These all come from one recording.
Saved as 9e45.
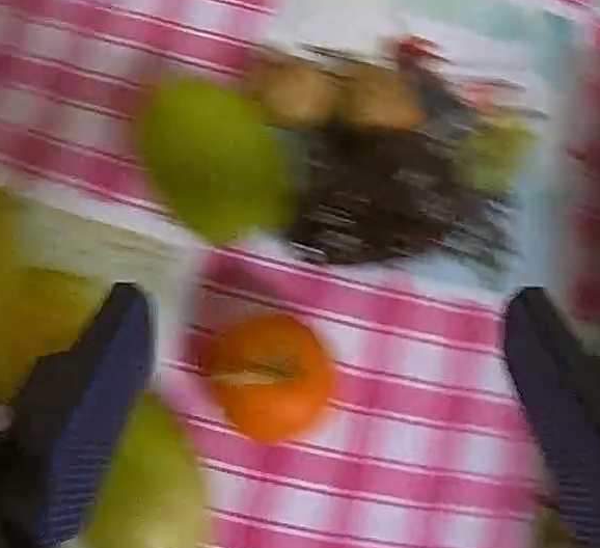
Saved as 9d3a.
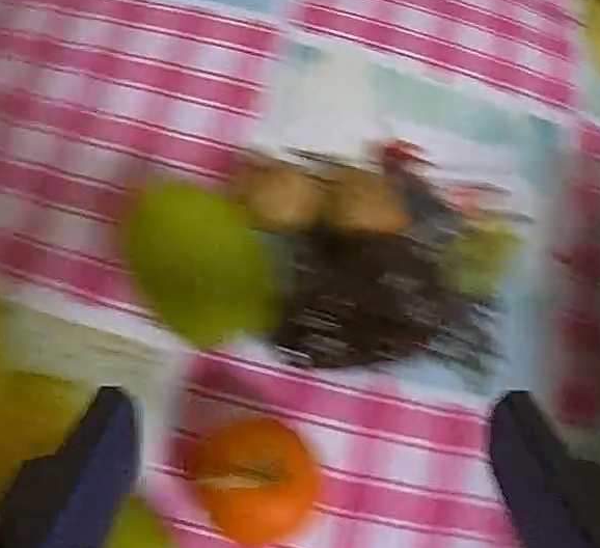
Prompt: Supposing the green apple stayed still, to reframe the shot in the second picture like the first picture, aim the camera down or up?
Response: down

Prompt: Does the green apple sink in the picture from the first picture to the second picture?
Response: yes

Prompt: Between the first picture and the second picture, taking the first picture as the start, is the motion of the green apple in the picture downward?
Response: yes

